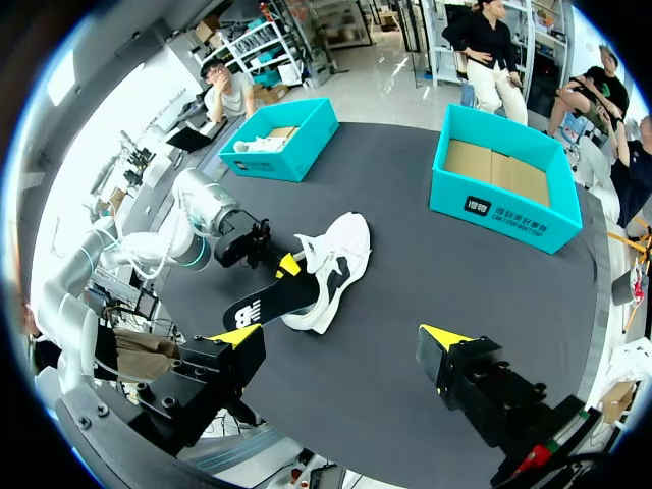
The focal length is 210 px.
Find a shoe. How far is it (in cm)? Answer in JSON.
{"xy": [336, 255], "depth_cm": 42.4}
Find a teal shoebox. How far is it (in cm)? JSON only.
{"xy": [313, 117], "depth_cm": 58.3}
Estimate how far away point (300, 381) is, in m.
0.417
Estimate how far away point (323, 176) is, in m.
0.631
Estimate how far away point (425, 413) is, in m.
0.318
